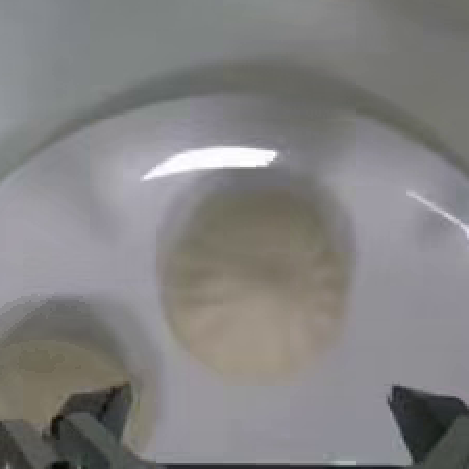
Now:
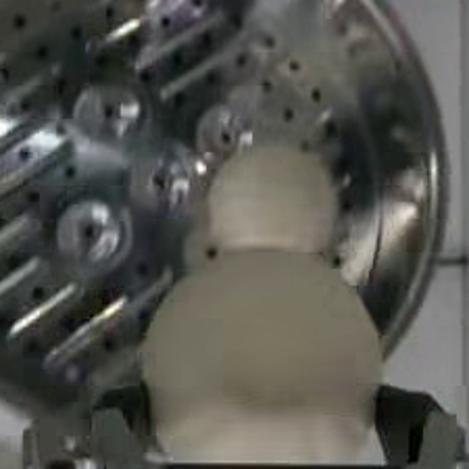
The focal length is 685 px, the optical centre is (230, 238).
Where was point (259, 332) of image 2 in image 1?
out of view
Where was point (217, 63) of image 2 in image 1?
out of view
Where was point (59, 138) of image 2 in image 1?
out of view
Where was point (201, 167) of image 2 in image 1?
out of view
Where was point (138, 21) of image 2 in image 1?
out of view
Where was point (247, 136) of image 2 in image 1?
out of view
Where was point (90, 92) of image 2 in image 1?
out of view
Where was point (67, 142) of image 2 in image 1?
out of view
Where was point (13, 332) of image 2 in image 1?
out of view
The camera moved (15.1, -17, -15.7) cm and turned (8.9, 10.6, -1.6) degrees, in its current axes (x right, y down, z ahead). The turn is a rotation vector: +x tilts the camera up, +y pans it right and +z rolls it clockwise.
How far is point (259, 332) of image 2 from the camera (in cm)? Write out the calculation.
Same point in image 1: out of view, so can't triangulate
Depth by eye ≈ 22.4 cm
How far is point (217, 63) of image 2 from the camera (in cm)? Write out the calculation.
Same point in image 1: out of view, so can't triangulate
Depth by eye ≈ 42.7 cm
